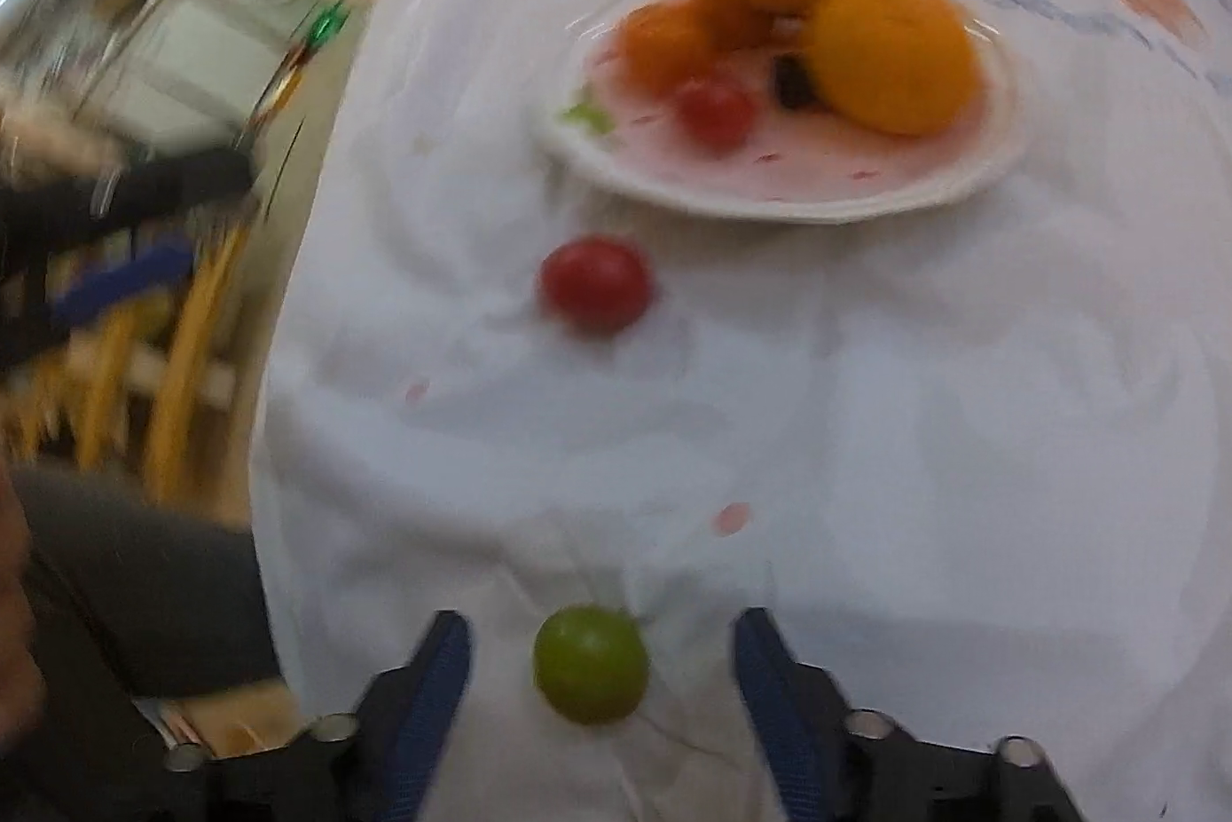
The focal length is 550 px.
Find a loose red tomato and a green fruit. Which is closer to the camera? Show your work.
Loose red tomato: pixel (596, 285), depth ~ 16.2 cm
Green fruit: pixel (592, 665), depth ~ 13.0 cm
Compare the depths: 13.0 < 16.2
Closer: green fruit
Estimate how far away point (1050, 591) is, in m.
0.10
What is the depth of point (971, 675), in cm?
10.6
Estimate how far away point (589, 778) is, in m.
0.14
